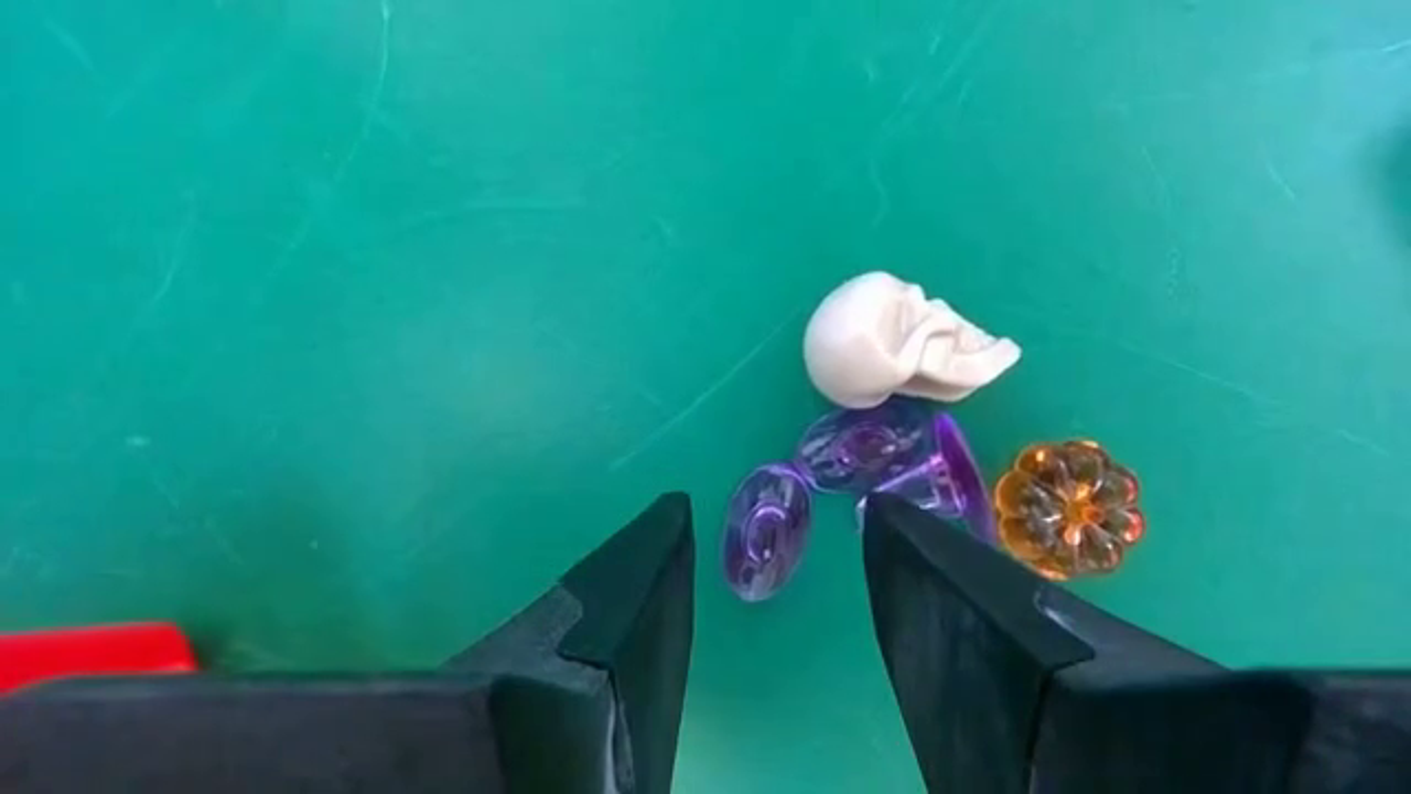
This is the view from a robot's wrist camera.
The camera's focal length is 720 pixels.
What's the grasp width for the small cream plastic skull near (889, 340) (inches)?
0.8

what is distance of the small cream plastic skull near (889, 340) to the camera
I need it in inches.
4.4

